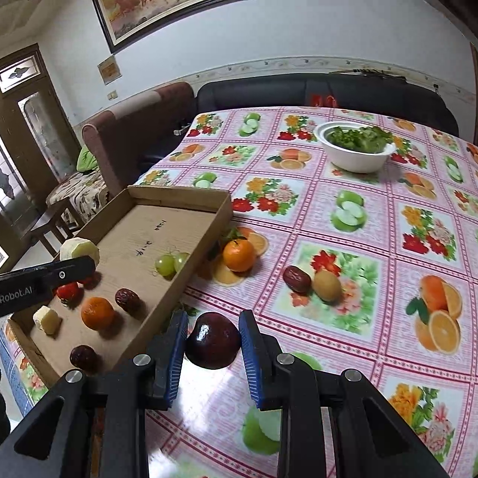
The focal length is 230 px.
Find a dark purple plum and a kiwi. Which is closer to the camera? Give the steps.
Dark purple plum: pixel (213, 345), depth ≈ 10.6 cm
Kiwi: pixel (327, 286), depth ≈ 18.1 cm
Depths: 10.6 < 18.1
Closer to the camera: dark purple plum
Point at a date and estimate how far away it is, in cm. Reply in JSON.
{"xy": [297, 279], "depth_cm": 19.9}
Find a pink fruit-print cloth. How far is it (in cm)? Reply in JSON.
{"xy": [373, 231], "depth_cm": 22.5}
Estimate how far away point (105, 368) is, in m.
0.19
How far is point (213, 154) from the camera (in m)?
0.46
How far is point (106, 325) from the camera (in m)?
0.21
